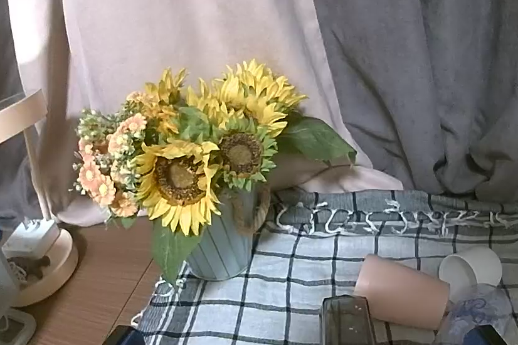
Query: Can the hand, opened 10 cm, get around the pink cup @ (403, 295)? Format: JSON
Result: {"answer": true}
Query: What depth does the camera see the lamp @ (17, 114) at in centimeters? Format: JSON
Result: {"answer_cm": 37.2}
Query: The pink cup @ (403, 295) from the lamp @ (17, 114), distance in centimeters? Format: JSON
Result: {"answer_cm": 51.7}
